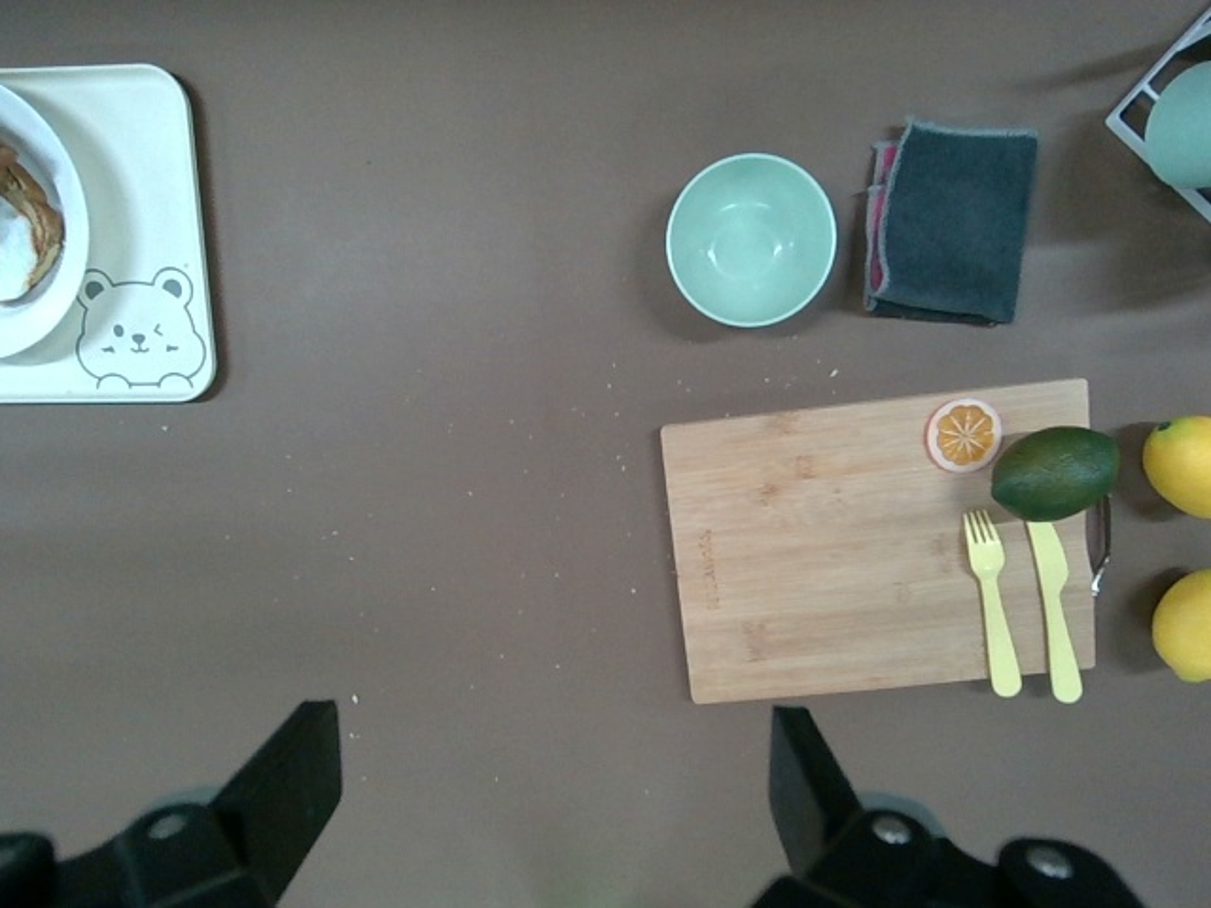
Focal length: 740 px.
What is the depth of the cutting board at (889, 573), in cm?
61.7
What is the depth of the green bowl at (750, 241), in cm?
51.6
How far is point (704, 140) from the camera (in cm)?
56.0
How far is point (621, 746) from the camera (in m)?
0.645
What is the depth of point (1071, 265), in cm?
55.4
